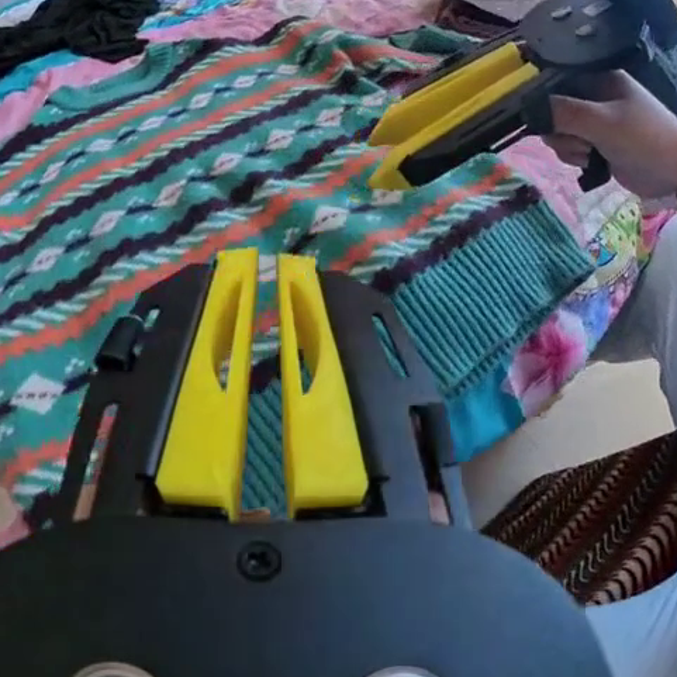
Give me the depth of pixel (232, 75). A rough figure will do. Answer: 45 centimeters
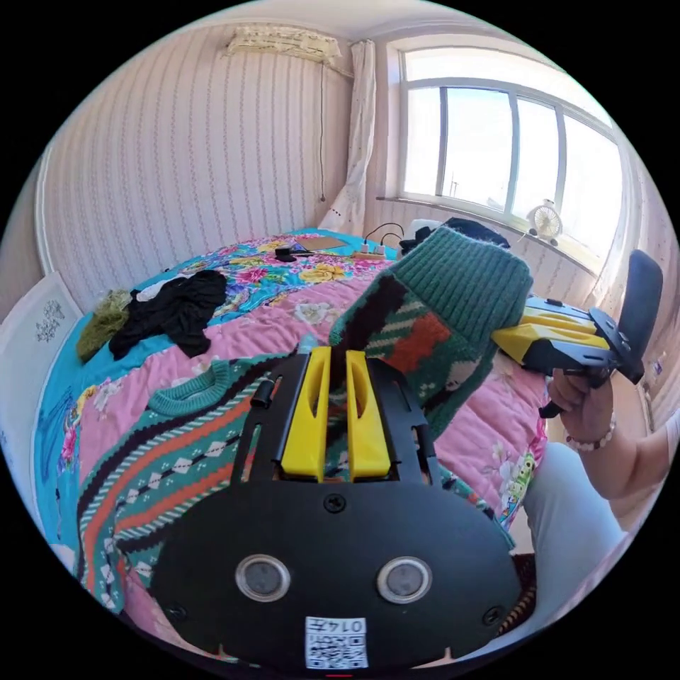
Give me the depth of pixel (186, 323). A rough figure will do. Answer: 55 centimeters
